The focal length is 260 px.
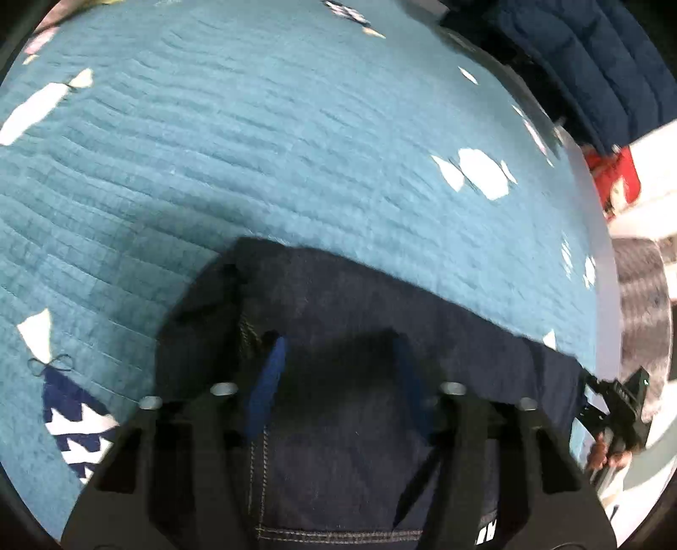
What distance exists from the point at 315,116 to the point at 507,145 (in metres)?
0.346

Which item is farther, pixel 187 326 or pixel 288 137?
pixel 288 137

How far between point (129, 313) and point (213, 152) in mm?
112

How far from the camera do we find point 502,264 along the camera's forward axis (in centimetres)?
24.0

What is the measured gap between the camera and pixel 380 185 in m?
0.188

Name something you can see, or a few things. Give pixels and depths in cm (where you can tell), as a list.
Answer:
- teal quilted bedspread [254,147]: 15.5 cm
- dark denim garment [360,291]: 15.1 cm
- navy quilted jacket [592,64]

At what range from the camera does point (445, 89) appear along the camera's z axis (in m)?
0.287

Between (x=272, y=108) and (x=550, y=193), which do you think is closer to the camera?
(x=272, y=108)

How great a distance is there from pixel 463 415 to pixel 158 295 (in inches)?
5.82

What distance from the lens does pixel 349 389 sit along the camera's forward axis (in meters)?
0.135

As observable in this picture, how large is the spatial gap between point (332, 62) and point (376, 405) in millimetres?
307

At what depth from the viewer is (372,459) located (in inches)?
5.07

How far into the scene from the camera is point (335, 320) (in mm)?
141

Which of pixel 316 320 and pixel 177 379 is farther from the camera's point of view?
pixel 316 320

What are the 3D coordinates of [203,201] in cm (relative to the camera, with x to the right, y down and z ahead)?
(-8.0, -4.2, 13.5)

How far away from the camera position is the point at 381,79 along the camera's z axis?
0.746 ft

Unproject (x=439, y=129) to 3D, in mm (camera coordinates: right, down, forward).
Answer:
(114, -163, 247)

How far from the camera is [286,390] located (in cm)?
12.2
